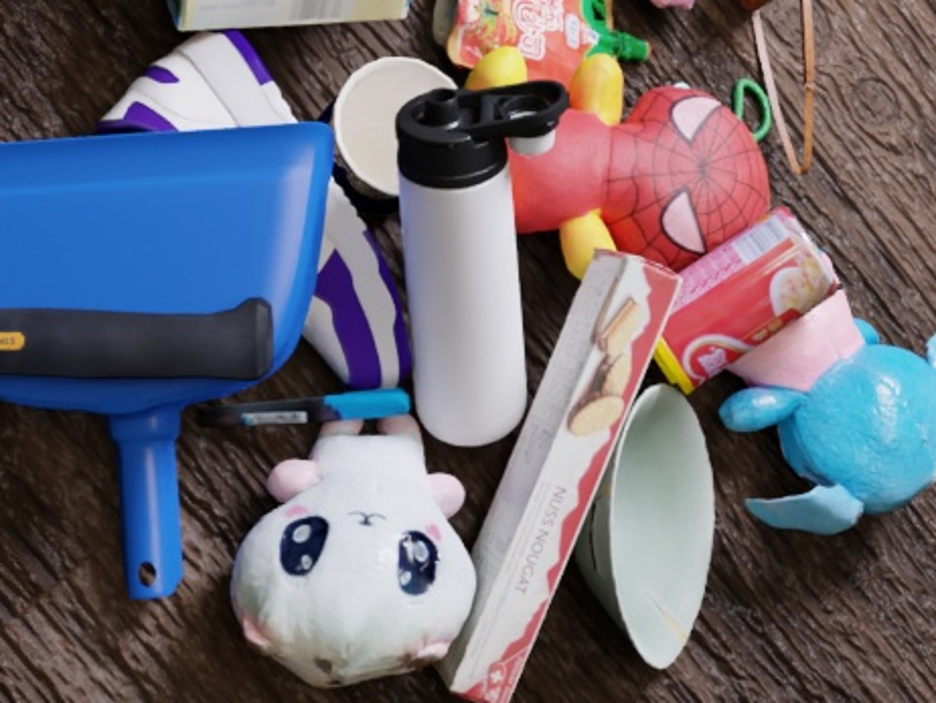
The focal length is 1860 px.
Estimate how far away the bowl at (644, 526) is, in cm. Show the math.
Opposite edges: (657, 383), (662, 669)
True span ≈ 17.8 cm
Span in pixels = √((662 - 657)² + (669 - 383)²) = 286 px
Distance from the camera = focal length · true span / span in pixels = 1860 · 17.8 / 286 = 115.8 cm
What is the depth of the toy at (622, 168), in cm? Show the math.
Opposite edges: (468, 79), (770, 210)
True span ≈ 21.3 cm
Span in pixels = √((770 - 468)² + (210 - 79)²) = 329 px
Distance from the camera = focal length · true span / span in pixels = 1860 · 21.3 / 329 = 120.4 cm
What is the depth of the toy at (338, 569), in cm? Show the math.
Opposite edges: (349, 421), (349, 686)
True span ≈ 15.5 cm
Span in pixels = 686 - 421 = 265 px
Distance from the camera = focal length · true span / span in pixels = 1860 · 15.5 / 265 = 108.8 cm
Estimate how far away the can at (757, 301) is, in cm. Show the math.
Opposite edges: (653, 360), (818, 246)
True span ≈ 12.7 cm
Span in pixels = √((818 - 653)² + (360 - 246)²) = 201 px
Distance from the camera = focal length · true span / span in pixels = 1860 · 12.7 / 201 = 117.5 cm
